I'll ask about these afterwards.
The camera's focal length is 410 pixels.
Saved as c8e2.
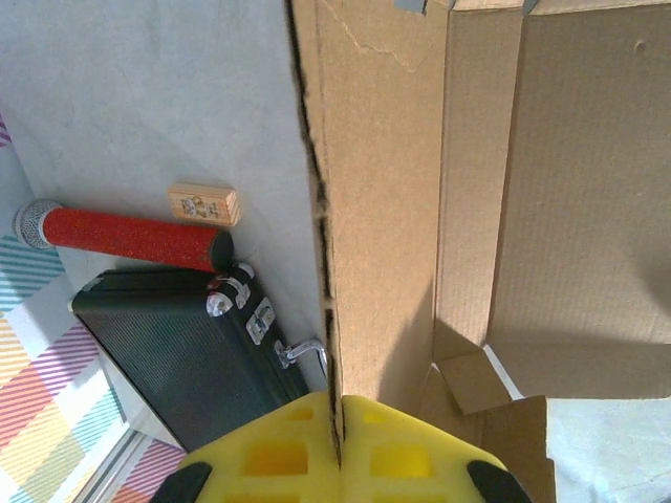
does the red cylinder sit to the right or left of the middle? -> left
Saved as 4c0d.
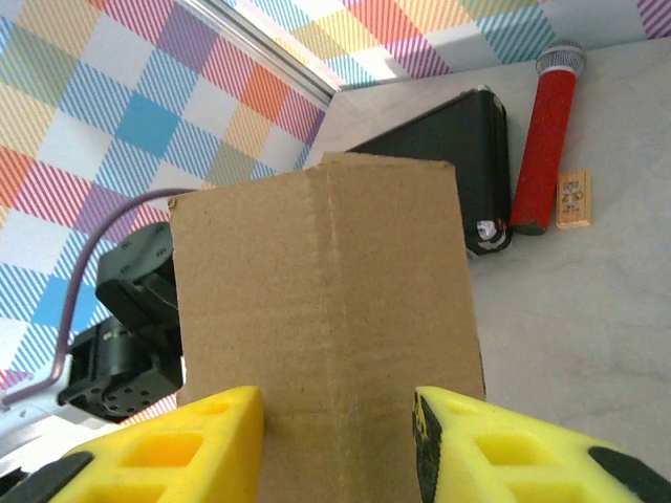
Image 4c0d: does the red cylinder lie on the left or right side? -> right
